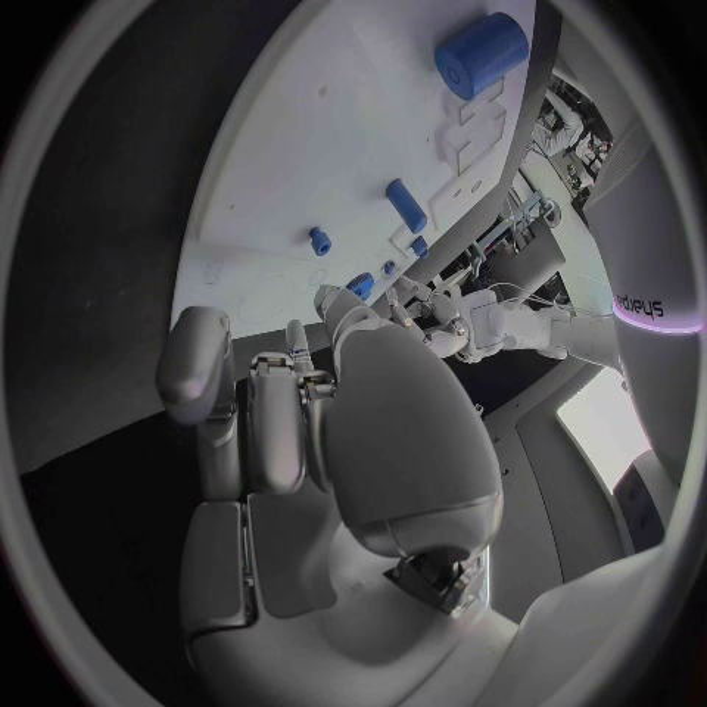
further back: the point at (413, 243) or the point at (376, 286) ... The point at (376, 286)
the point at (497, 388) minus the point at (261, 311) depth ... 208.2 cm
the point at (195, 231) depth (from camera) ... 8.4 cm
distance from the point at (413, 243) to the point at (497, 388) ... 285.8 cm
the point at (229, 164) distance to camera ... 6.0 cm
